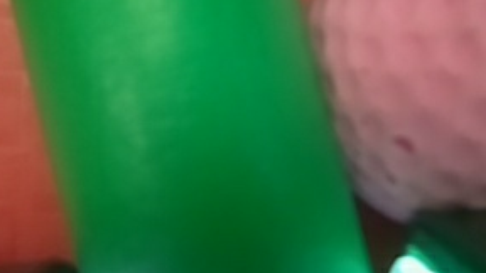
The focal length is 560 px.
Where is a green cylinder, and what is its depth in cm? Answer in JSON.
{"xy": [203, 186], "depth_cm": 4.6}
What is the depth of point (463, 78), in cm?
4.8
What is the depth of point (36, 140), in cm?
7.2
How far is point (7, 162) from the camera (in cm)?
7.1
